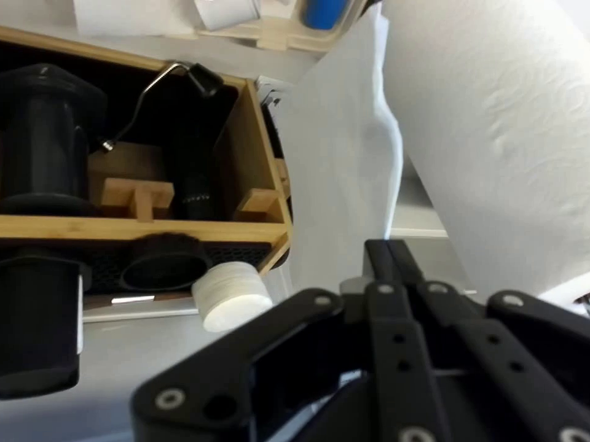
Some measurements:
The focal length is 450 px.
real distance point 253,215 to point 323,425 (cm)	35
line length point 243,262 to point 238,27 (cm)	21
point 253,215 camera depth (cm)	42
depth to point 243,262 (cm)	41
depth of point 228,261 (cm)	41
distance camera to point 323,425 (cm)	8
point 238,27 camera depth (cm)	39
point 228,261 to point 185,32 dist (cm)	20
